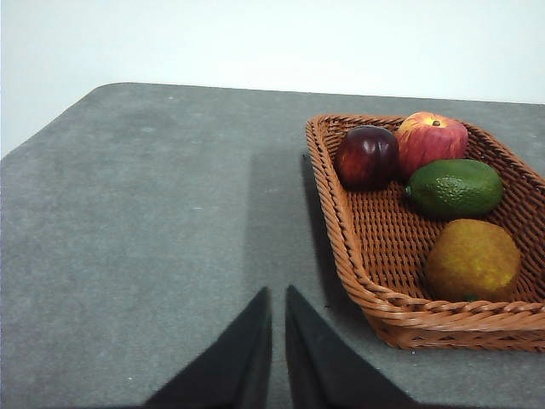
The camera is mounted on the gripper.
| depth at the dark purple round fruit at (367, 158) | 36.6 centimeters |
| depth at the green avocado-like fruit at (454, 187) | 33.2 centimeters |
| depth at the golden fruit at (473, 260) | 24.8 centimeters |
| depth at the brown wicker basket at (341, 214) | 27.0 centimeters |
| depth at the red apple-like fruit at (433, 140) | 36.9 centimeters |
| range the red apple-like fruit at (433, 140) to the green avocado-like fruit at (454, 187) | 6.0 centimeters |
